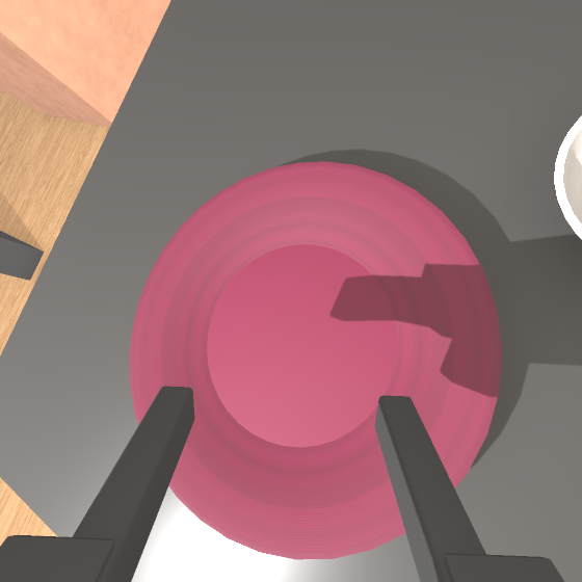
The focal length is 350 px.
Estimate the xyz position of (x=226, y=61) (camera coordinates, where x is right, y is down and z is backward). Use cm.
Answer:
(-4.8, -16.9, -25.9)

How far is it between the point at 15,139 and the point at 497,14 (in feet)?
6.379

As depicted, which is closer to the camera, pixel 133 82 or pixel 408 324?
pixel 408 324

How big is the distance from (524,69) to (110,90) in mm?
1396

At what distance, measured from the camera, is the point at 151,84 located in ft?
0.928

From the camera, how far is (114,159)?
0.912 ft

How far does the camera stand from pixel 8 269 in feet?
3.962

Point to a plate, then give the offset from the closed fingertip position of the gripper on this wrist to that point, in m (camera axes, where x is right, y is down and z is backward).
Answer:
(314, 352), offset (0.014, -0.009, -0.058)

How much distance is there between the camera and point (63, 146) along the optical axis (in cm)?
139.5

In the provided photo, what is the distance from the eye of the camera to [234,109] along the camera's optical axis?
0.805 ft

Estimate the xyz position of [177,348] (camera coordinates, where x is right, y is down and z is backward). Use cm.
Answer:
(-6.6, 3.4, -20.5)

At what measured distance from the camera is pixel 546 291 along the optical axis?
15.6 cm

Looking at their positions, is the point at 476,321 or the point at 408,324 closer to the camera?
the point at 476,321

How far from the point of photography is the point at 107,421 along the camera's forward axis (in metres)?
0.224

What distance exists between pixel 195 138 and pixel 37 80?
51.53 inches

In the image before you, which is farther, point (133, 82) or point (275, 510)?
point (133, 82)

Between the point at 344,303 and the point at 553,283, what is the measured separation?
93mm

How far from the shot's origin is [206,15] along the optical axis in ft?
0.913
